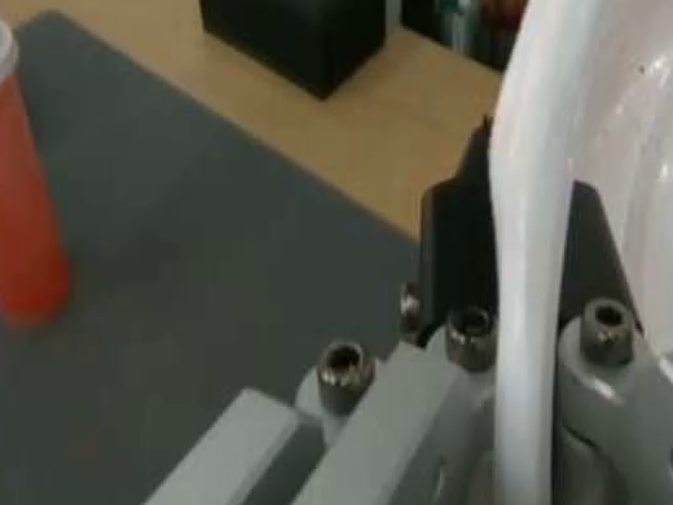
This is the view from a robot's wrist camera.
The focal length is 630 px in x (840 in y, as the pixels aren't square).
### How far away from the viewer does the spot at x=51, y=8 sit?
0.854 m

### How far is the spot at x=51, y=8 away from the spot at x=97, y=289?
0.400 m

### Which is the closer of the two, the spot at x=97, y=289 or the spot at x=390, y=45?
The spot at x=97, y=289

